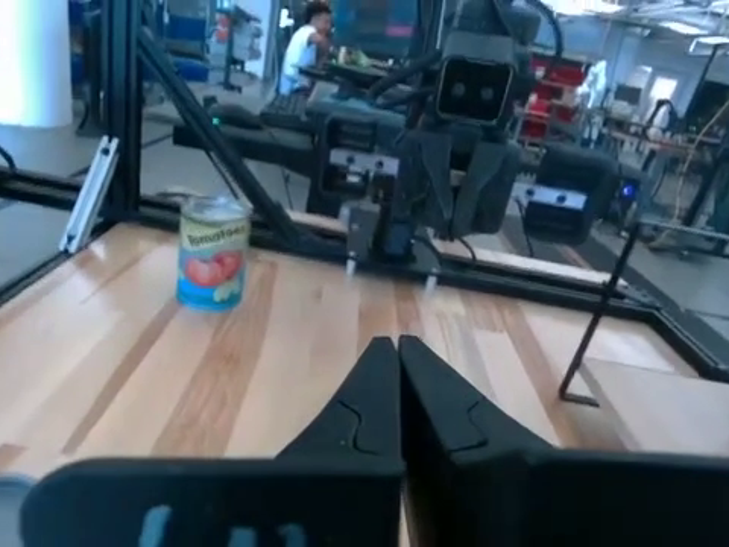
I'd like the distance from the camera to point (596,201). Report lengths in centimetres. Tell me briefly.
Answer: Close to 32.0 cm.
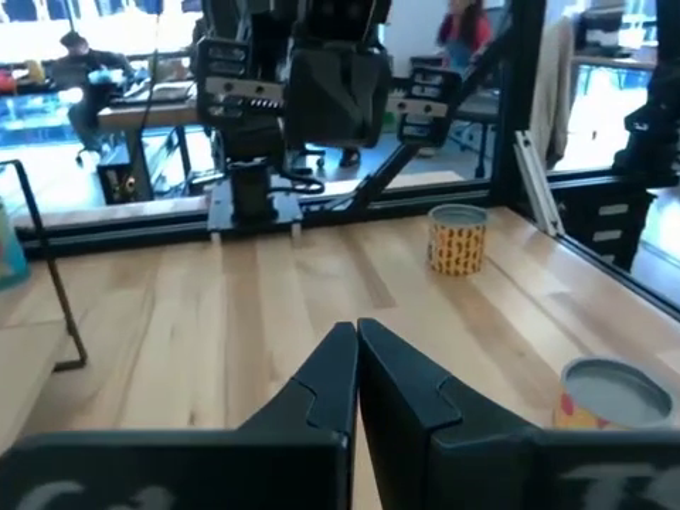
I'd like the distance from the camera to point (374,332). Report lengths in centimetres. Tell me briefly.
Answer: Close to 9.8 cm.
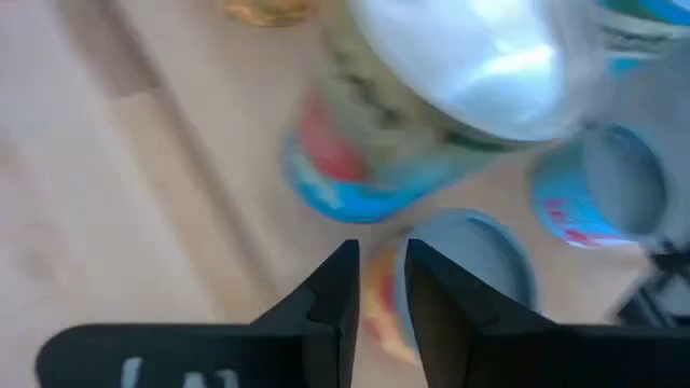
I'd like the distance from the camera to point (450,105). Report lengths in centimetres. Tell me briefly.
Answer: Close to 6.3 cm.
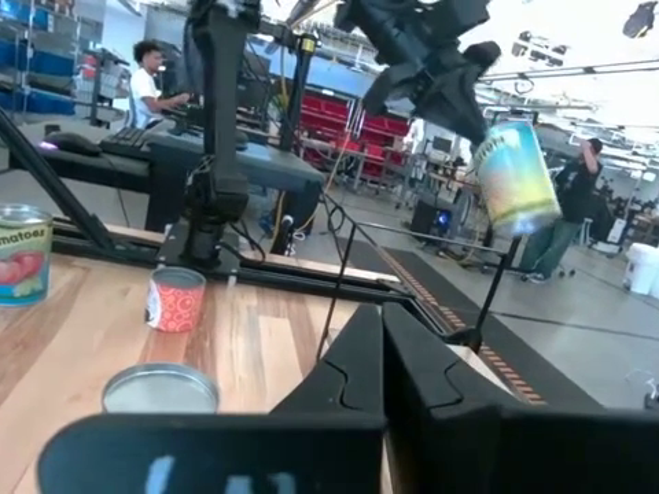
I'd like the distance from the camera to point (63,95). Report lengths in centimetres. Tell me briefly.
Answer: Close to 415.9 cm.
